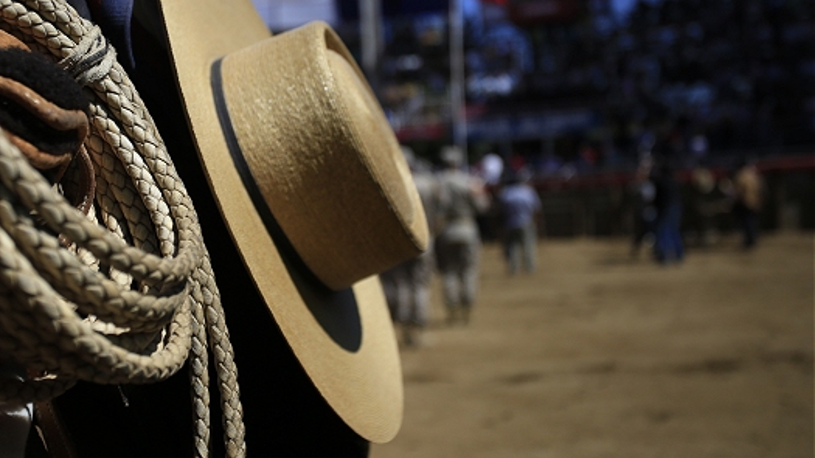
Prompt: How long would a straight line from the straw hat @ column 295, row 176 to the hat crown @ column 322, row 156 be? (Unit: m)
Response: 0.023

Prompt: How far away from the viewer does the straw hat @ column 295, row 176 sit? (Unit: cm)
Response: 93.8

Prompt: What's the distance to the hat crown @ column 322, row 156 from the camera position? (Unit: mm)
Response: 943

